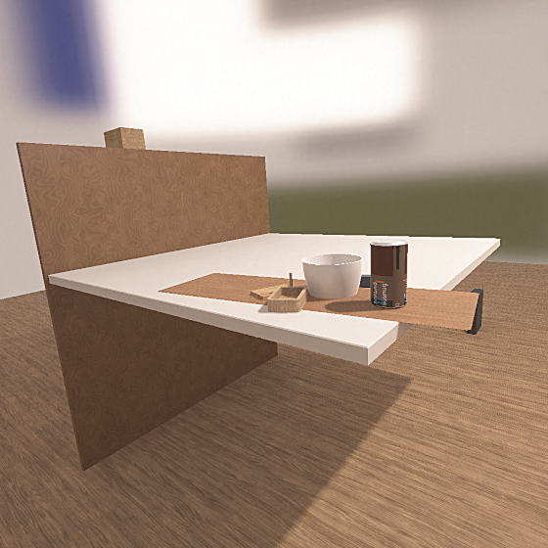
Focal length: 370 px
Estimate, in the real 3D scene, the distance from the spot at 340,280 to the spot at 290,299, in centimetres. 12.1 centimeters
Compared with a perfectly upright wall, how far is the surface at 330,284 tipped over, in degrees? 11 deg
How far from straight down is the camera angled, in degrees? 78 deg
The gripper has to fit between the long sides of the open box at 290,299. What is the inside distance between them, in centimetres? 5.1 centimeters
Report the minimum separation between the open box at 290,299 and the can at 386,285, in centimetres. 12.7 centimeters
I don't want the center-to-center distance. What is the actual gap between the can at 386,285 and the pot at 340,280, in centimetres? 4.2 centimeters
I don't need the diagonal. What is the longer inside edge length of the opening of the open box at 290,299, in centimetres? 8.7 centimeters
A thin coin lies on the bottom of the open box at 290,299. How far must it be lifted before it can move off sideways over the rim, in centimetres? 1.8 centimeters
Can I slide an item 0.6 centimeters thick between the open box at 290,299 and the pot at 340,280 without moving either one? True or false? true
